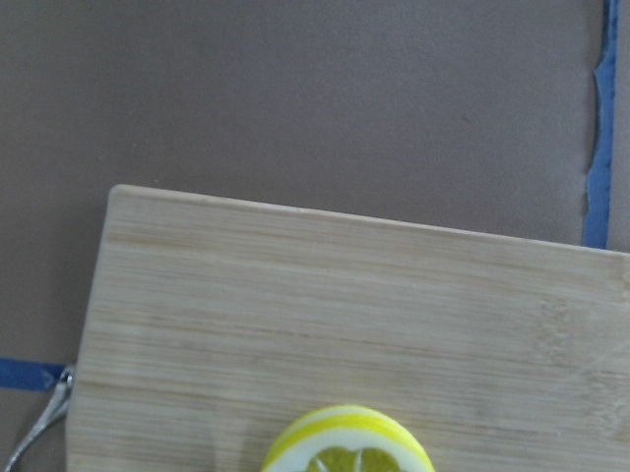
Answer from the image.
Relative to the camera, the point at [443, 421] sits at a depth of 0.154 m.
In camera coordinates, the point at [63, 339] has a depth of 0.163 m.
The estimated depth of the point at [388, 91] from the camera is 0.182 m.
